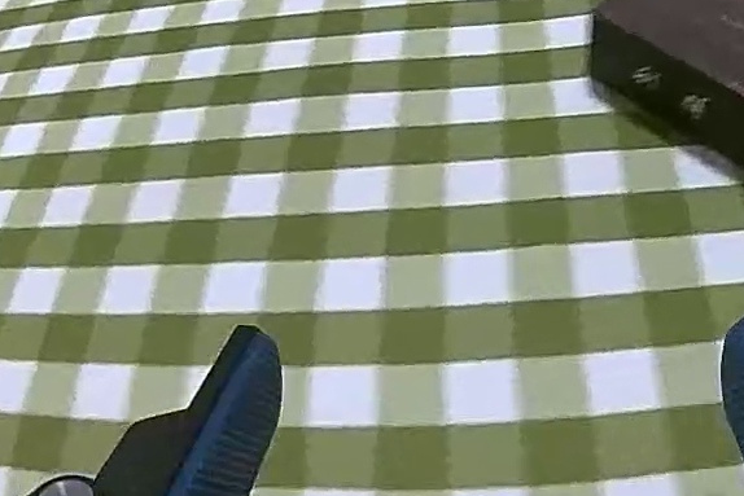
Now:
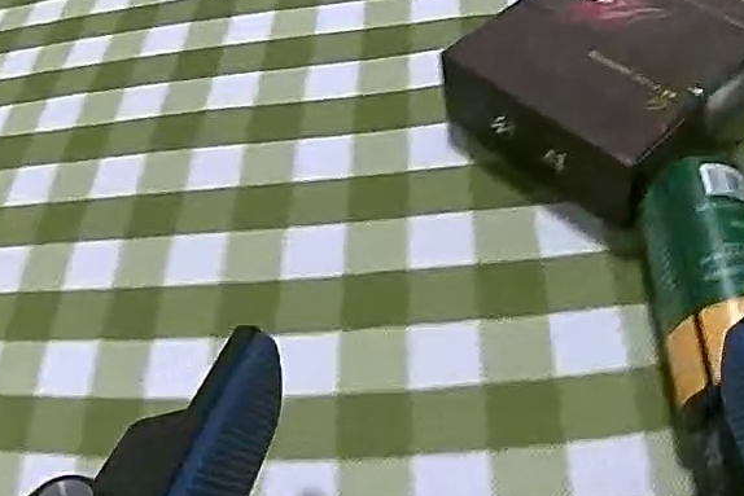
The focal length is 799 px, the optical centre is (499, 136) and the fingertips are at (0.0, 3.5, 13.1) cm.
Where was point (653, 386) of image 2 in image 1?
out of view
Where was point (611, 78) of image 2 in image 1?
[740, 37]
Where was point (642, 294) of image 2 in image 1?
out of view
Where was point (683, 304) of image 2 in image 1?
out of view
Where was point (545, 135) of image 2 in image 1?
[687, 82]
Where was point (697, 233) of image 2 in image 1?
out of view
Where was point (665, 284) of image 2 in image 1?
out of view
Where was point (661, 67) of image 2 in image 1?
out of view
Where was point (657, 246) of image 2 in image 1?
out of view
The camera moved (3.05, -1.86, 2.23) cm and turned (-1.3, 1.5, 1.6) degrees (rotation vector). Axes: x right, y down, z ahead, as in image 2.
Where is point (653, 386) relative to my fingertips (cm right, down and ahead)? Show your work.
In image 1: out of view, so can't triangulate
Estimated depth ≈ 14.5 cm
Right of the camera ≈ 2.9 cm
Down from the camera ≈ 4.8 cm
From the fingertips = (right, down, depth) − fingertips = (2.9, 4.8, 14.5) − (0.0, 3.5, 13.1) = (2.9, 1.3, 1.4) cm
Is that point where the fingertips would close? maybe
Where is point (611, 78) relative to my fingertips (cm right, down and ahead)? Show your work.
In image 1: (740, 37)
Lens distortion: too large to triangulate
Estimated depth ≈ 17.4 cm
Right of the camera = (x − centre x) × depth ÷ focal length = (611 − 499) × 17.4 ÷ 799 = 2.4 cm
Down from the camera = (y − centre y) × depth ÷ focal length = (78 − 136) × 17.4 ÷ 799 = -1.3 cm
From the fingertips = (right, down, depth) − fingertips = (2.4, -1.3, 17.4) − (0.0, 3.5, 13.1) = (2.4, -4.8, 4.3) cm
Is that point where the fingertips would close? no
